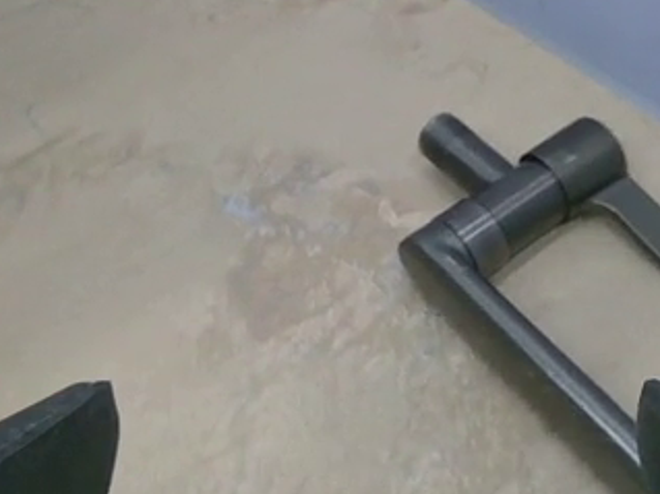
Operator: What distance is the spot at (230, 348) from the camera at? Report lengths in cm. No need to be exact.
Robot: Roughly 32 cm.
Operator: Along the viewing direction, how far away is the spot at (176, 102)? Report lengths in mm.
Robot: Roughly 416 mm.
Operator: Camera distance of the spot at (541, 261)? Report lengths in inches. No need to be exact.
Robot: Roughly 13 in.
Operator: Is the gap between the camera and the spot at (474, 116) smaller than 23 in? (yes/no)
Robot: Yes.
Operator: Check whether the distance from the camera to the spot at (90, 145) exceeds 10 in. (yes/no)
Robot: Yes.
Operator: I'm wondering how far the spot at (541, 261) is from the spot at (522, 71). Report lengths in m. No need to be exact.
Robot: Roughly 0.11 m.
